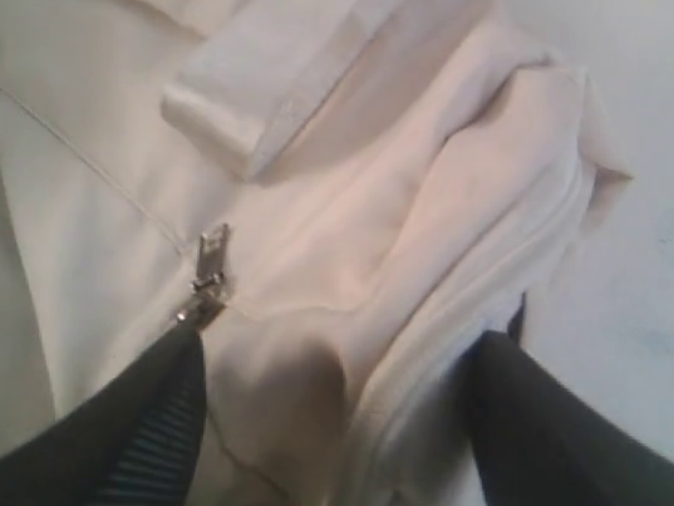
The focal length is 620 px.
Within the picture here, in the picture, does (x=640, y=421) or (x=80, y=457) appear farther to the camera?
(x=640, y=421)

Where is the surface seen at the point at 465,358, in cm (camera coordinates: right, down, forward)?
(2.4, 1.9, 11.7)

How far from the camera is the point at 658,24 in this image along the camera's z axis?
28.0cm

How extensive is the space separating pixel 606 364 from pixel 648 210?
7.4 cm

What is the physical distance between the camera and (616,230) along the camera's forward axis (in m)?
0.29

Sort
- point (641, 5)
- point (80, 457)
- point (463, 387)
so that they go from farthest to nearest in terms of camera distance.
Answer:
point (641, 5)
point (463, 387)
point (80, 457)

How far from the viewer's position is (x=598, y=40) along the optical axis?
0.937 ft

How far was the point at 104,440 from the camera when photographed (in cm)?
7.8

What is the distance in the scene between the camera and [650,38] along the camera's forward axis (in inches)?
11.06

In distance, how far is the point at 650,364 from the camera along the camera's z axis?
291mm

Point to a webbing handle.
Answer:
(311, 74)

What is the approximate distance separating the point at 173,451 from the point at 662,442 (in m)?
0.26

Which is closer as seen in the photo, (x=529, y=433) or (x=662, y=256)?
(x=529, y=433)

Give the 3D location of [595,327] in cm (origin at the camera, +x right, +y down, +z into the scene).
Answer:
(12.1, 3.4, 29.5)

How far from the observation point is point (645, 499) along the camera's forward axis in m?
0.07

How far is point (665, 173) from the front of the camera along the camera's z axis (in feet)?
0.93

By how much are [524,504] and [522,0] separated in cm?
26.1

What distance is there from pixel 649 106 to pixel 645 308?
0.305ft
